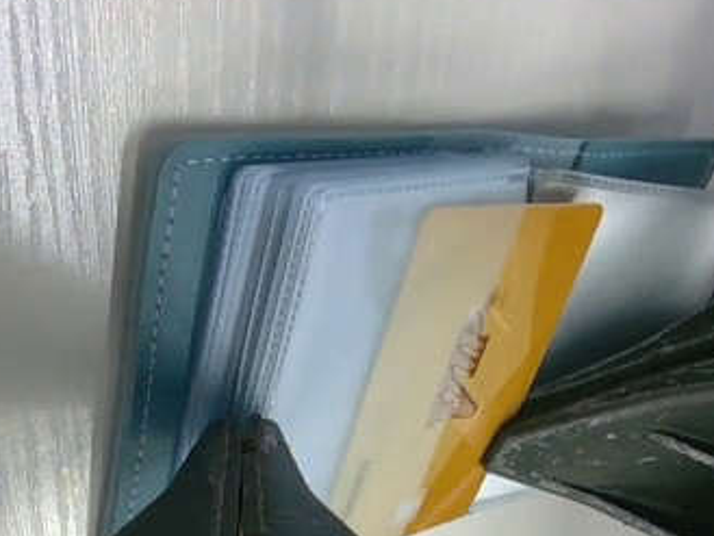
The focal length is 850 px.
Question: what depth is pixel (48,237) at
Measure in mm. No need to be exact.
Answer: approximately 117 mm

Question: Depth to pixel (602,48), please. Measure in mm. No need to be exact.
Answer: approximately 190 mm

Question: Of pixel (239,474) and pixel (519,3), which one is farther from the camera?
Answer: pixel (519,3)

Question: What distance separates pixel (706,31) from the camera in mm? No need to be exact.
Answer: approximately 216 mm

Question: Need depth of pixel (517,1) from the camera. Measure in mm. No need to be exact.
Answer: approximately 165 mm

